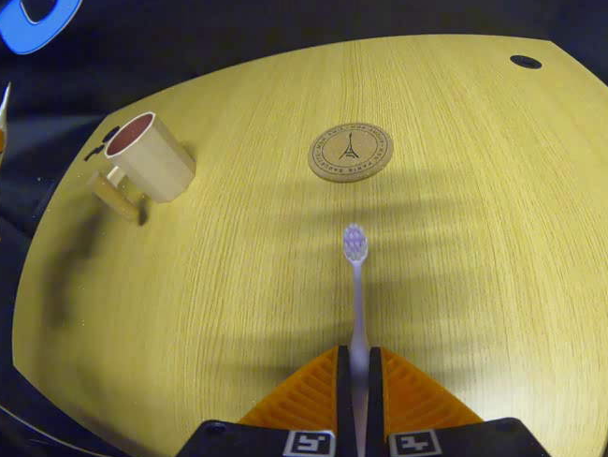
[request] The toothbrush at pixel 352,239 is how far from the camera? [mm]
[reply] 214 mm
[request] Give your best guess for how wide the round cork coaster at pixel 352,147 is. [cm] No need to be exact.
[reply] 9 cm
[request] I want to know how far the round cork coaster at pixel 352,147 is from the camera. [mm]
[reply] 310 mm
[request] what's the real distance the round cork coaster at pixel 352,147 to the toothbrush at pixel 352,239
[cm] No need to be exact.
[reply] 14 cm
